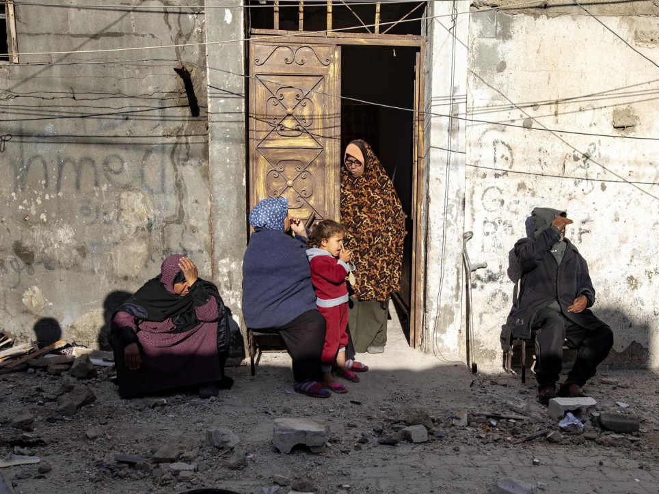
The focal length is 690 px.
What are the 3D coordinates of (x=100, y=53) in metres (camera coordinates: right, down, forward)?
(-1.93, -1.64, 5.81)

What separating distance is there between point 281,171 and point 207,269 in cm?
108

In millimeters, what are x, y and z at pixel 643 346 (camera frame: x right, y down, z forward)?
(2816, 895, 6167)

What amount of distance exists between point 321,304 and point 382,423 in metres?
1.12

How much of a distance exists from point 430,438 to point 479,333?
1.76 meters

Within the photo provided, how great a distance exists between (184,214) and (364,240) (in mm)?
1583

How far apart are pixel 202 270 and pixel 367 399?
6.22 ft

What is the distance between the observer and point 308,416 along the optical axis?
4777 mm

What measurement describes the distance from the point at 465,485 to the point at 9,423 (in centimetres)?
298

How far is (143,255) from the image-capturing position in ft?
19.6

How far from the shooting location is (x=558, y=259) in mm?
5558

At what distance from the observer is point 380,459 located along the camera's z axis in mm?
4122

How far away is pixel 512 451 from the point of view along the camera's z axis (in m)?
4.32

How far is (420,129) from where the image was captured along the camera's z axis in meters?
6.02

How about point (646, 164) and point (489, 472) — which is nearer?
point (489, 472)

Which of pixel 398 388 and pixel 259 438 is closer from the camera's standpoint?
pixel 259 438

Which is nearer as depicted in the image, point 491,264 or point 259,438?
point 259,438

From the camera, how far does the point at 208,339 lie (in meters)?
5.17

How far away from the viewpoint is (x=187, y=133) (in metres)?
5.89

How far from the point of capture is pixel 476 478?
392 cm

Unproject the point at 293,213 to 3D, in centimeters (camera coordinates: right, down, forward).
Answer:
(-31, -29, 600)
